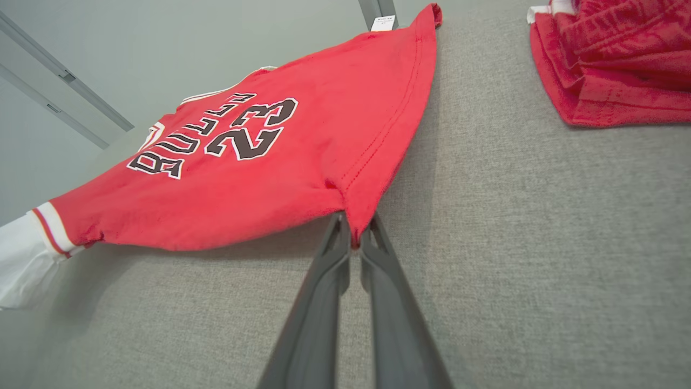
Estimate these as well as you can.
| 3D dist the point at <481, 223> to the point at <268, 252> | 12.6 centimetres |
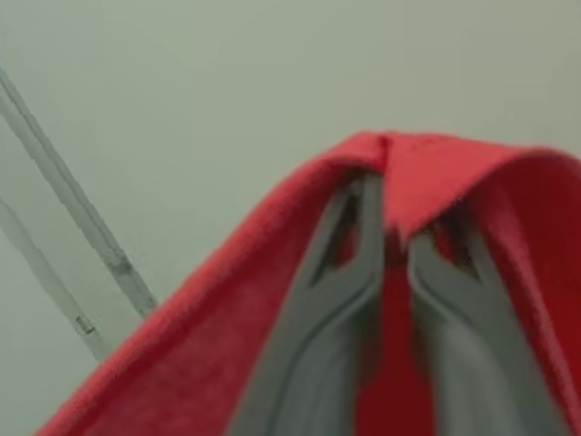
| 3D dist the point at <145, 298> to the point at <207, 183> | 32.2 centimetres |
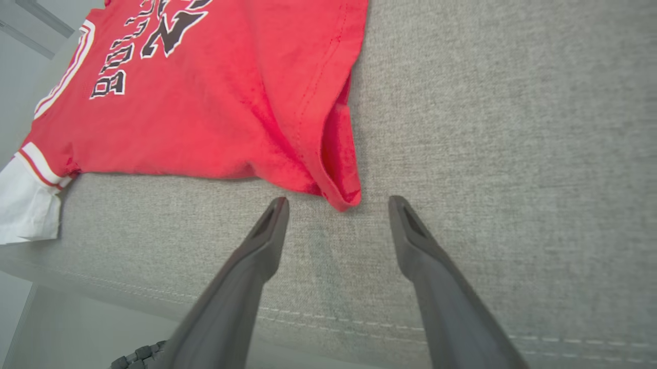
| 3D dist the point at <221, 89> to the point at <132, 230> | 11.9 centimetres |
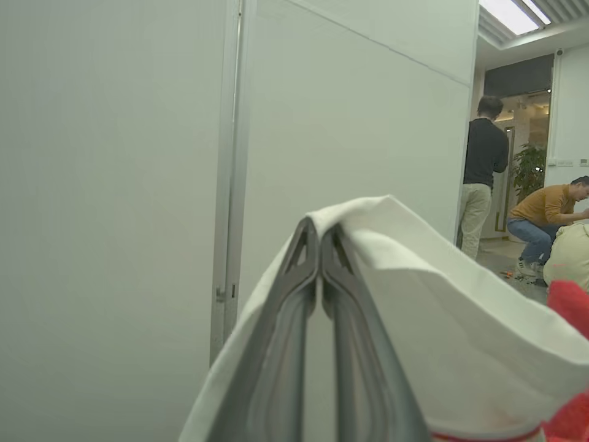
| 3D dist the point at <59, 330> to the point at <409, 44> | 120.2 centimetres |
